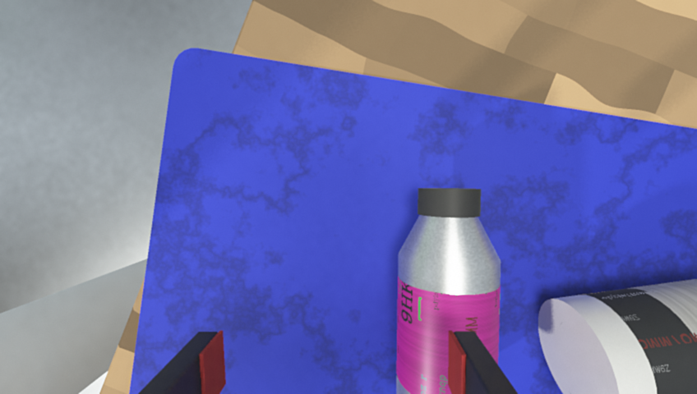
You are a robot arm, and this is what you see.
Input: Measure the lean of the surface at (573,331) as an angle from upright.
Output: 0 degrees
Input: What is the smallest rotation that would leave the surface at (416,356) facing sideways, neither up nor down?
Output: 42 degrees
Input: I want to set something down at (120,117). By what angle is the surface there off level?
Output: 0 degrees
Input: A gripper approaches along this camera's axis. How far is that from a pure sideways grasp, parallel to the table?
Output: 87 degrees
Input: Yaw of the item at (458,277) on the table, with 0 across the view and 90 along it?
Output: 90 degrees
